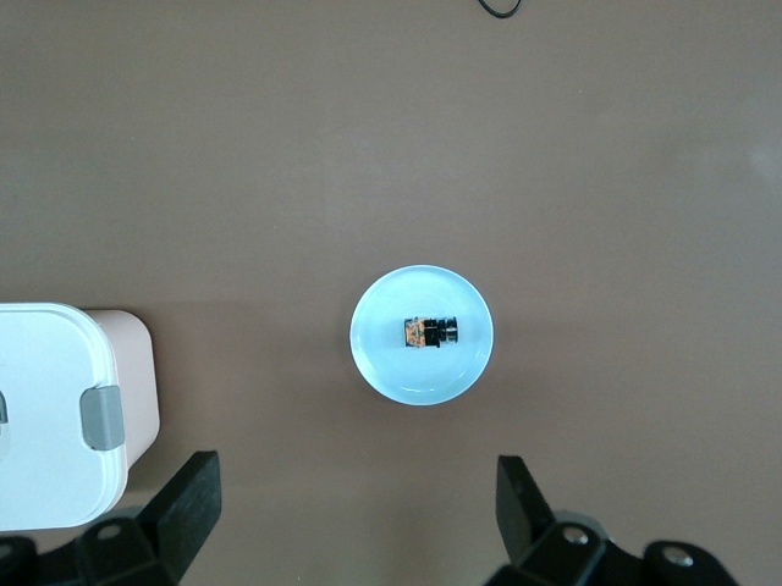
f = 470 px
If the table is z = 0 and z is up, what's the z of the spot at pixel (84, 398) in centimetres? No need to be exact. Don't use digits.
sixteen centimetres
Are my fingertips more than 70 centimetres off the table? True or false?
false
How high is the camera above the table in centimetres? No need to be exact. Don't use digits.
sixty-two centimetres
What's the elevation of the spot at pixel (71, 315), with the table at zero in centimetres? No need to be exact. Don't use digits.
fifteen centimetres
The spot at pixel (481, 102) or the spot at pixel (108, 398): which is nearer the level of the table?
the spot at pixel (481, 102)
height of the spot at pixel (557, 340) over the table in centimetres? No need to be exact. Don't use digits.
zero centimetres
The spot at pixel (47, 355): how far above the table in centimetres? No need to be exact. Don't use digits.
sixteen centimetres
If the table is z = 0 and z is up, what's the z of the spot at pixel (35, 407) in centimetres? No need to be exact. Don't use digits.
sixteen centimetres
